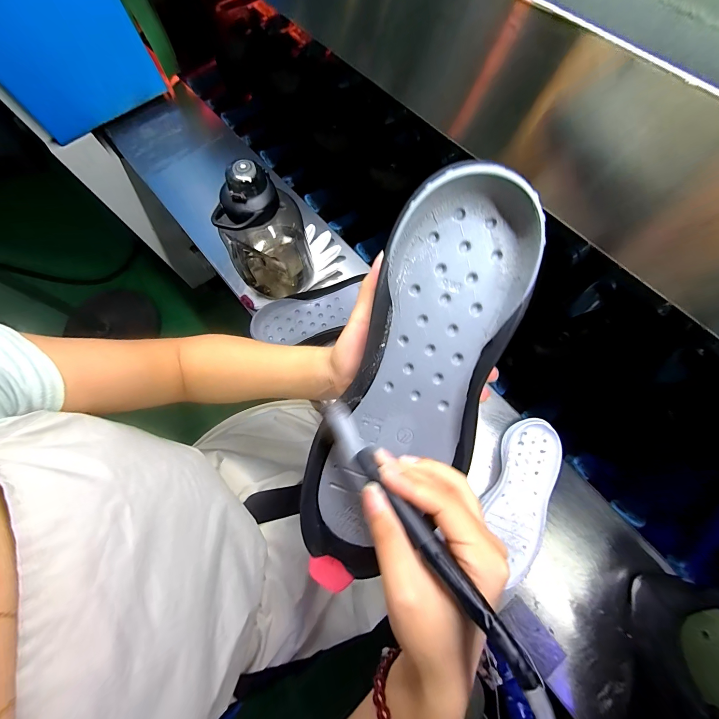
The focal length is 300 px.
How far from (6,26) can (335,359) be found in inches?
43.72

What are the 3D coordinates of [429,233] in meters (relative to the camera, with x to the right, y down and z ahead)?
(0.049, -0.089, 0.216)

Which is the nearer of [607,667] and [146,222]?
[607,667]

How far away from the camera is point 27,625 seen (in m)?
0.119

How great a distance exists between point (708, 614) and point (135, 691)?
0.527m

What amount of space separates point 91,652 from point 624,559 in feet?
1.991

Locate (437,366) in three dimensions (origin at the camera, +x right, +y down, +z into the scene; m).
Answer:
(0.058, 0.005, 0.229)

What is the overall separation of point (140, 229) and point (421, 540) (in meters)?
1.211

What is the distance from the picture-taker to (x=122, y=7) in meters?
0.644

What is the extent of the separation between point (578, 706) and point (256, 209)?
2.445 feet

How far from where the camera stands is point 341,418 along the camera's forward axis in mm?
218

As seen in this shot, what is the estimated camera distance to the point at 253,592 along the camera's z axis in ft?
0.849

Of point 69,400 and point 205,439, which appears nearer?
point 69,400

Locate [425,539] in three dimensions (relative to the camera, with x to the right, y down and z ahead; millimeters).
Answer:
(35, 95, 162)

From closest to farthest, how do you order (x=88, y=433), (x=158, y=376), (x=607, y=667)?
(x=88, y=433), (x=158, y=376), (x=607, y=667)

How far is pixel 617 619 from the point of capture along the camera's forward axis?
1.309 ft

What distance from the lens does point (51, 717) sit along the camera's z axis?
115 millimetres

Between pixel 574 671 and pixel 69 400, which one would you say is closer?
pixel 69 400

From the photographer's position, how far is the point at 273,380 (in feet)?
0.942

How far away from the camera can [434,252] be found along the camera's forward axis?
218 mm

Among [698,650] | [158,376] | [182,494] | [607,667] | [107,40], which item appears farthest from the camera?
[107,40]

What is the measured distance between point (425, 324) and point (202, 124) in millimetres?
971

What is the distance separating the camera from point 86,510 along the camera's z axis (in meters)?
0.153
